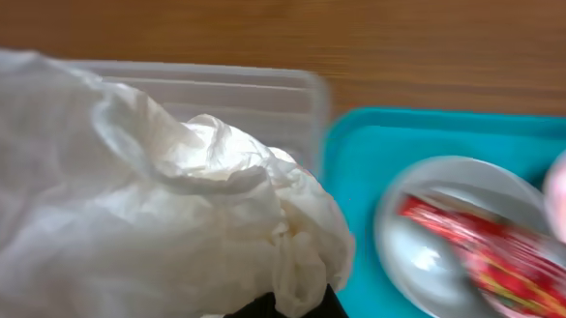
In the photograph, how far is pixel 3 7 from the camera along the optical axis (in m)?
0.486

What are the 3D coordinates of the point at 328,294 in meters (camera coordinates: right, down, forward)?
(0.010, 0.029, 0.068)

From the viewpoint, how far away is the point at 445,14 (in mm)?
352

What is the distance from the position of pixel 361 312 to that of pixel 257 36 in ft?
1.050

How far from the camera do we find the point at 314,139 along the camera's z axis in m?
0.211

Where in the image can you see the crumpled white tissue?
(172, 206)

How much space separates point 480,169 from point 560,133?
0.353 ft

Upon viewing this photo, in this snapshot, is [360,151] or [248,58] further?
[248,58]

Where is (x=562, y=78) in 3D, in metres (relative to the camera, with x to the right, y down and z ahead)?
(0.275, -0.079, 0.302)

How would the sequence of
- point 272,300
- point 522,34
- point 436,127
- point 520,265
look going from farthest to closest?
point 522,34
point 436,127
point 520,265
point 272,300

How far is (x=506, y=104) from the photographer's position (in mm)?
300

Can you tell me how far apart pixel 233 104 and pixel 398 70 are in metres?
0.183

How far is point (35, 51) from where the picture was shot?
1.438 feet

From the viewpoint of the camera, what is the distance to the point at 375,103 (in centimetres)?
32.3

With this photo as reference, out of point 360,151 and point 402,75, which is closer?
point 360,151

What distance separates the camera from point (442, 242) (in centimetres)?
25.4

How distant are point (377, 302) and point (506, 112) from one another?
0.217 m

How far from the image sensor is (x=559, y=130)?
272 millimetres
